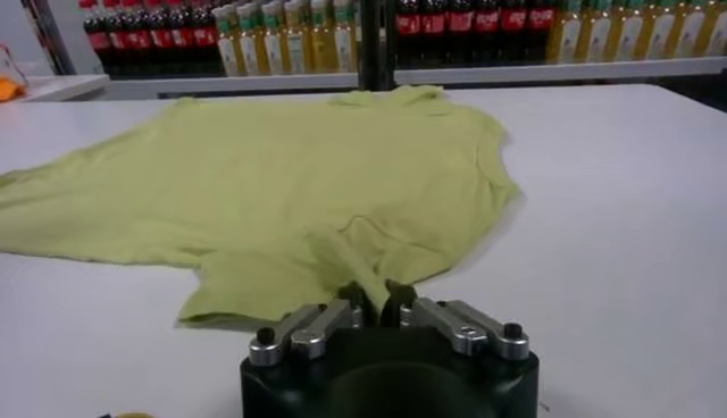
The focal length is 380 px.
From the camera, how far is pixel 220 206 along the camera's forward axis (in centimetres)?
35.6

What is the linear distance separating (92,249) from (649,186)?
49.8cm

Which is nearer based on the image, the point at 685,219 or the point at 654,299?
the point at 654,299

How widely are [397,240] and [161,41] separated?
1.223 m

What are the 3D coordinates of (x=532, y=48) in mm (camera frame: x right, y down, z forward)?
(471, -474, 1058)

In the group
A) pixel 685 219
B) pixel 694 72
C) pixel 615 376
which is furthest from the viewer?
pixel 694 72

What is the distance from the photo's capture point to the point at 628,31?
100.0 centimetres

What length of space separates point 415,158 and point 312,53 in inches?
34.21

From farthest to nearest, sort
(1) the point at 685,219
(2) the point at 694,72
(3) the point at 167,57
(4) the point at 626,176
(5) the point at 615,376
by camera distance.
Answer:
(3) the point at 167,57, (2) the point at 694,72, (4) the point at 626,176, (1) the point at 685,219, (5) the point at 615,376

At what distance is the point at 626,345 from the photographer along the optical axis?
0.696ft

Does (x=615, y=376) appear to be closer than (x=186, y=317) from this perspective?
Yes

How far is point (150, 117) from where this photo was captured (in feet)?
1.990

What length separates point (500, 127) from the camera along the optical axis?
474mm

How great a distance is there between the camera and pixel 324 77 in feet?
3.690

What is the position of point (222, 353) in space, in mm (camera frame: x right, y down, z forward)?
(-83, 80, 216)

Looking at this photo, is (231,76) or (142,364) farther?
(231,76)

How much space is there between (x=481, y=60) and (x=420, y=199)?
0.911 m

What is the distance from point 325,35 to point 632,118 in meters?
0.872

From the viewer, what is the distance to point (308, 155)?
43.7 centimetres

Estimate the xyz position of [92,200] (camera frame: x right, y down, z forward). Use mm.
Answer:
(-274, -15, 372)

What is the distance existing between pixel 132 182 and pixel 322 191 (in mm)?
215

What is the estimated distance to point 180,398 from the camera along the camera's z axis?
19.4 centimetres

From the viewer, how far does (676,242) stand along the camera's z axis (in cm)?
28.3
